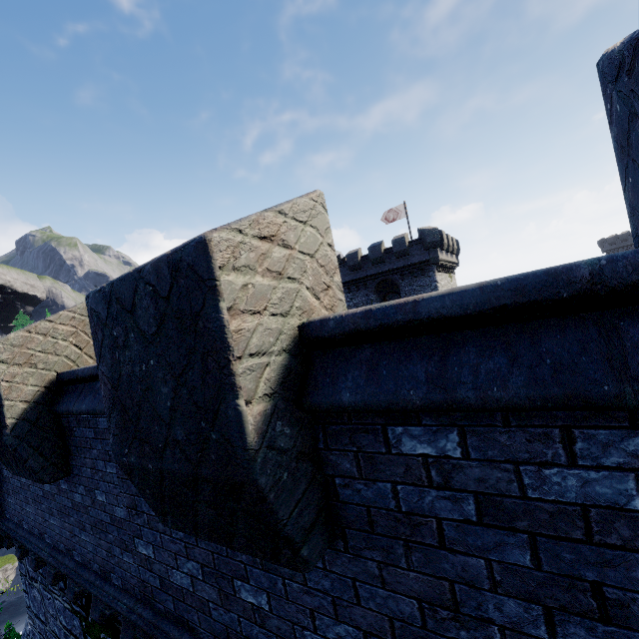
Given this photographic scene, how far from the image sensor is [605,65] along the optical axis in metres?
1.45

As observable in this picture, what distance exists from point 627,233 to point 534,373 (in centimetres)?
9812

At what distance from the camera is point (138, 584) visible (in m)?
3.33

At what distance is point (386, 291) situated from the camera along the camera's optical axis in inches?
1319

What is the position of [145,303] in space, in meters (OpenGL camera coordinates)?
(-0.97, 0.09, -1.79)

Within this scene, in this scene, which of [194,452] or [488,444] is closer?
[488,444]

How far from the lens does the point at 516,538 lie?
53.2 inches

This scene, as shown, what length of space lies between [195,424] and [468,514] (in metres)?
1.37

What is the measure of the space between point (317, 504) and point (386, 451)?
521 mm

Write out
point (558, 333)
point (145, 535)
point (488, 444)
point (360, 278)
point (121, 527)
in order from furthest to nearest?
point (360, 278)
point (121, 527)
point (145, 535)
point (488, 444)
point (558, 333)

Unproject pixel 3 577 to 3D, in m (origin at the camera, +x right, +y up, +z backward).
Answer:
(-26.98, -22.04, -27.28)

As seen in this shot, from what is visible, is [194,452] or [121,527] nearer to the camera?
[194,452]

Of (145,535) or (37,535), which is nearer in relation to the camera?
(145,535)

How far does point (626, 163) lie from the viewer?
4.74 feet

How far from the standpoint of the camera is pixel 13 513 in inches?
229

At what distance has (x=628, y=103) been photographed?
4.24ft

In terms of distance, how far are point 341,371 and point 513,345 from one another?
2.68 ft

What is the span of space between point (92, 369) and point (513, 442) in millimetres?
3932

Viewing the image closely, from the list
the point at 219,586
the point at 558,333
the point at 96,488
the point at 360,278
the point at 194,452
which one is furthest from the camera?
the point at 360,278

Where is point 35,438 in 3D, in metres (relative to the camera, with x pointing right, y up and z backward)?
(-3.41, -1.43, -3.83)

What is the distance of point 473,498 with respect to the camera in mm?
1430

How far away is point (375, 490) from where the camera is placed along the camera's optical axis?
5.57 ft

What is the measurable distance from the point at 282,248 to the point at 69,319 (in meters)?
3.99
